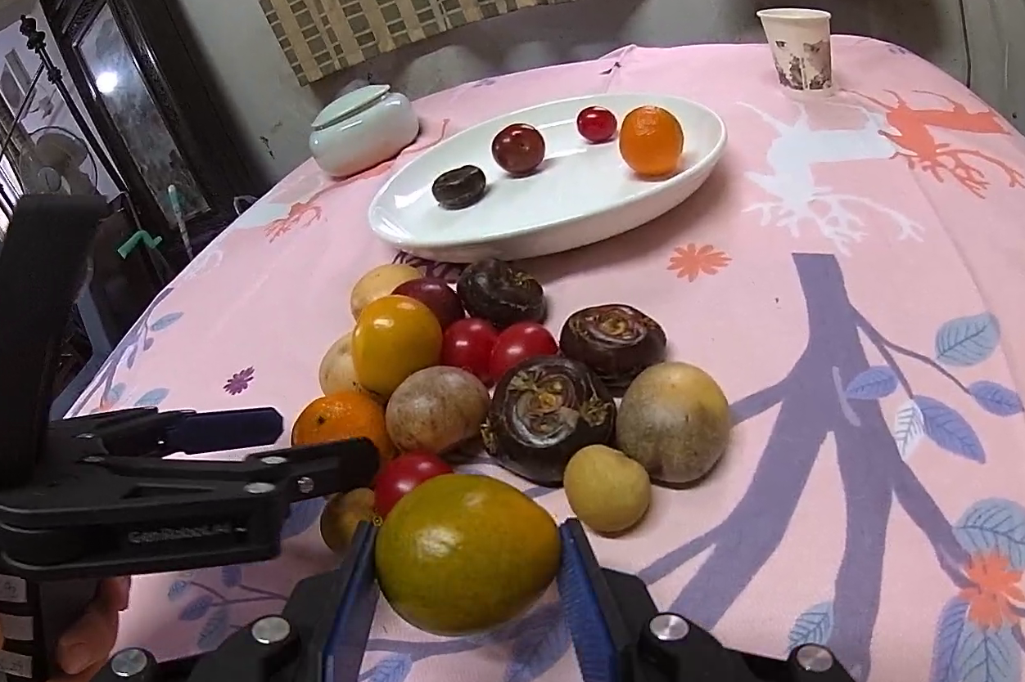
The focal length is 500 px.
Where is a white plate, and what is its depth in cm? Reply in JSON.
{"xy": [585, 195], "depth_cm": 30.3}
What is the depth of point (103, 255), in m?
1.489
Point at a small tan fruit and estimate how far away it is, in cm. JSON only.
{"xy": [381, 280], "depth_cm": 27.0}
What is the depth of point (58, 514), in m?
0.087
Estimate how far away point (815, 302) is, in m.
0.183
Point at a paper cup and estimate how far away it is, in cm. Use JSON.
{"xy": [799, 33], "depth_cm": 26.9}
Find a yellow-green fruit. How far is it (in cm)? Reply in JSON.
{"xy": [467, 549], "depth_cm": 10.1}
